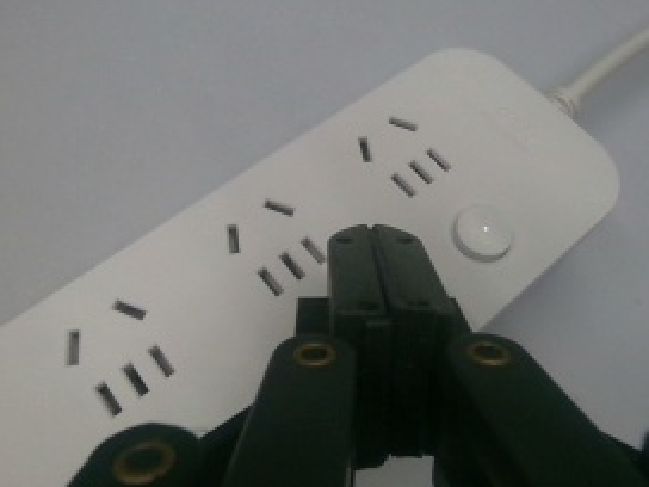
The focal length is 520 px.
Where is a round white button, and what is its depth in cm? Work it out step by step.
Position in the image: (483, 235)
Endpoints: (469, 208), (496, 262)
Size in pixels = √((496 − 469)² + (262 − 208)²) = 60 px
Real size ≈ 1.5 cm
Distance from the camera = focal length × real size / size in pixels = 520 × 1.5 / 60 = 13.0 cm
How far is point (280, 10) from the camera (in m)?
0.204
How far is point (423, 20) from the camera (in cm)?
20.5
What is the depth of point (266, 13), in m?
0.202
